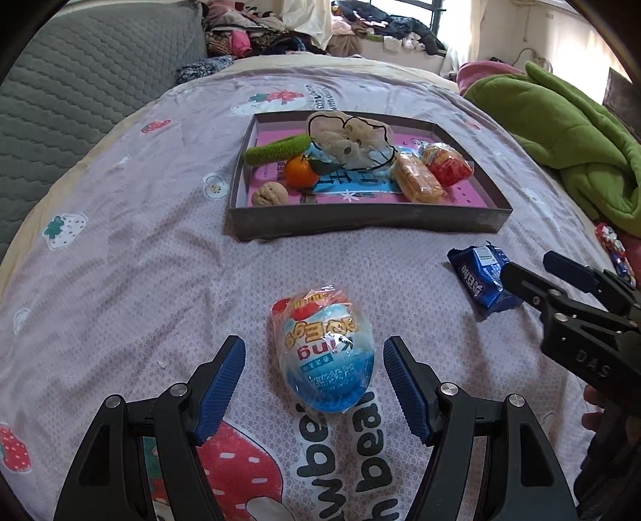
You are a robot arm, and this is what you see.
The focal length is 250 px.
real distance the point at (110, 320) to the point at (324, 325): 7 in
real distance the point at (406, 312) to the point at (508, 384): 4 in
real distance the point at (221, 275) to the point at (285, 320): 3 in
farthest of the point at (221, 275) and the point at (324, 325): the point at (221, 275)
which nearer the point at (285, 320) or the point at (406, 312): the point at (285, 320)
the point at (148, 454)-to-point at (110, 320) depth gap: 2 in
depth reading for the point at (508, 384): 5 in
